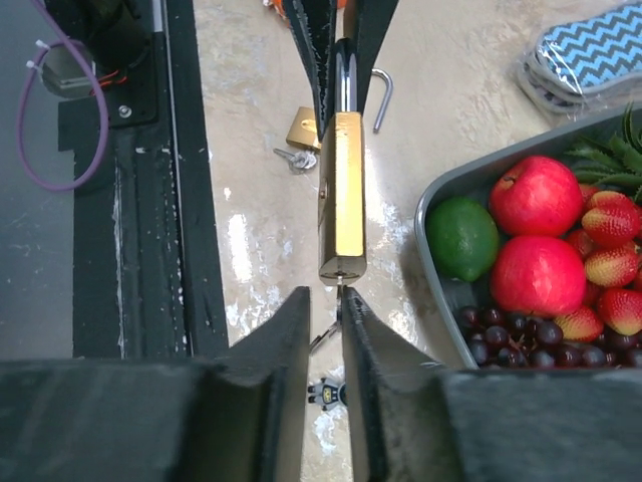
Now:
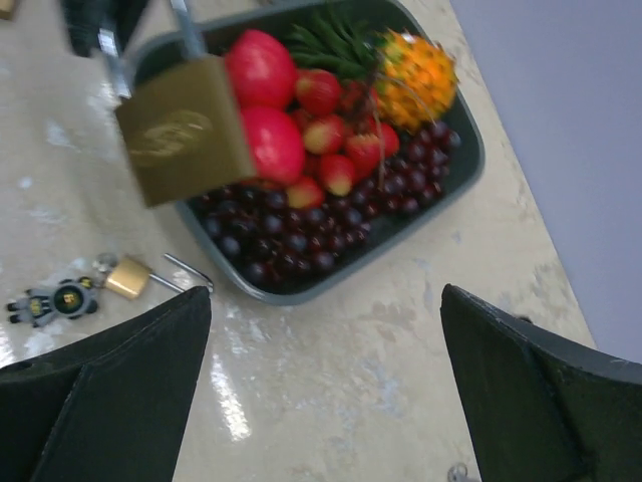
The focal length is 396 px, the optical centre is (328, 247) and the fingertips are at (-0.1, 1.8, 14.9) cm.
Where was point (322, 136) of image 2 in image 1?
[611, 270]
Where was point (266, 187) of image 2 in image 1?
[537, 315]
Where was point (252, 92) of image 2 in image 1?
[532, 221]
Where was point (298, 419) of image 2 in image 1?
out of view
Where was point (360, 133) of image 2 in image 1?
out of view
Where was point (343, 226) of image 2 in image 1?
[624, 365]
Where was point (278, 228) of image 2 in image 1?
[550, 366]
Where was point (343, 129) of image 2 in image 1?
[636, 262]
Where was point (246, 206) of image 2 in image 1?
[514, 333]
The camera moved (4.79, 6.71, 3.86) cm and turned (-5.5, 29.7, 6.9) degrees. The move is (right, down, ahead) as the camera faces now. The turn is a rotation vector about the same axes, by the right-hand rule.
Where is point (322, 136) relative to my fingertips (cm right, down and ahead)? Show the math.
Match in image 1: (611, 270)
Lens distortion: small
Corrected for the turn = (611, 270) rotated by (5.5, -29.7, -6.9) degrees = (368, 214)
Shift in y = 214 - 136 = 78 px
Pixels from centre = 214 - 247 = -33 px
Depth = (focal length * move down - pixels from centre * move ahead) / shift = (396 * 6.71 - (-33) * 3.86) / 78 = (2657.16 - (-127.38)) / 78 = 2784.54 / 78 = 35.7 cm
Right of the camera = (x - centre x) * depth / focal length = (322 - 328) * 35.7 / 396 = -0.5 cm
Down from the camera = (y - centre y) * depth / focal length = (136 - 247) * 35.7 / 396 = -10.0 cm
From the fingertips = (right, down, depth) - fingertips = (-0.5, -10.0, 35.7) - (-0.1, 1.8, 14.9) = (-0.4, -11.8, 20.8) cm
If I closed now, would that point be between the fingertips? no
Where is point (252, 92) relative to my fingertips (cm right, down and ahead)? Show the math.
Match in image 1: (532, 221)
Lens distortion: small
Corrected for the turn = (532, 221) rotated by (5.5, -29.7, -6.9) degrees = (306, 176)
Shift in y = 176 - 92 = 84 px
Pixels from centre = 176 - 247 = -71 px
Depth = (focal length * move down - pixels from centre * move ahead) / shift = (396 * 6.71 - (-71) * 3.86) / 84 = (2657.16 - (-274.06)) / 84 = 2931.22 / 84 = 34.9 cm
Right of the camera = (x - centre x) * depth / focal length = (252 - 328) * 34.9 / 396 = -6.7 cm
Down from the camera = (y - centre y) * depth / focal length = (92 - 247) * 34.9 / 396 = -13.7 cm
From the fingertips = (right, down, depth) - fingertips = (-6.7, -13.7, 34.9) - (-0.1, 1.8, 14.9) = (-6.6, -15.5, 20.0) cm
If I closed now, would that point be between the fingertips? no
